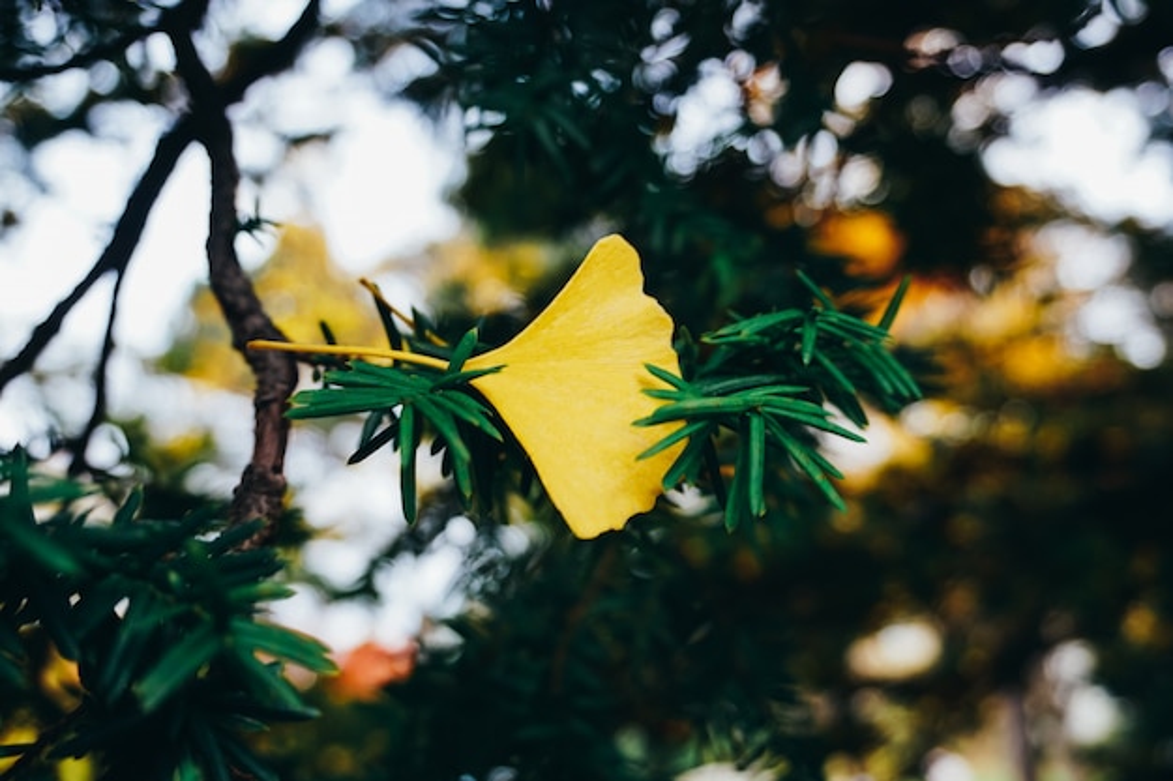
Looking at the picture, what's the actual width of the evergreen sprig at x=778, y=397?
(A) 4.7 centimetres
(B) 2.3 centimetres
(A)
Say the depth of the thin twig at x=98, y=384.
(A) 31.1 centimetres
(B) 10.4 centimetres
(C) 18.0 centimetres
(A)
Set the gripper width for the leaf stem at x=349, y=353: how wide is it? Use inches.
0.1 inches.
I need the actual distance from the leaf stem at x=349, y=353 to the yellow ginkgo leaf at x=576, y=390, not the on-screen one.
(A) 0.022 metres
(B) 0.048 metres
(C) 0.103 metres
(B)
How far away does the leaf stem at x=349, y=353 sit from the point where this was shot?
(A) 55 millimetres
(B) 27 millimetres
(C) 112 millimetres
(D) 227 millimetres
(D)
